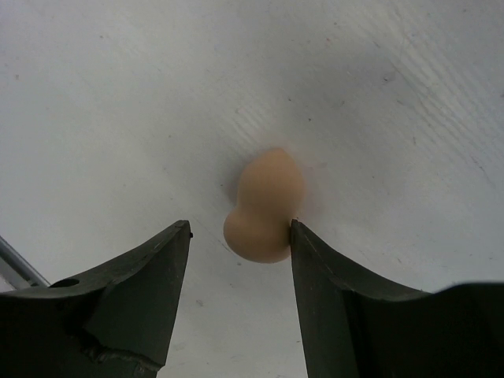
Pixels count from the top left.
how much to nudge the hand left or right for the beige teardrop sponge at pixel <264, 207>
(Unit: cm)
Right by 1.2 centimetres.

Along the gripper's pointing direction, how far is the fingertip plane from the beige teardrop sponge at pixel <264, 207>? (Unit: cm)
Approximately 0.9 centimetres.

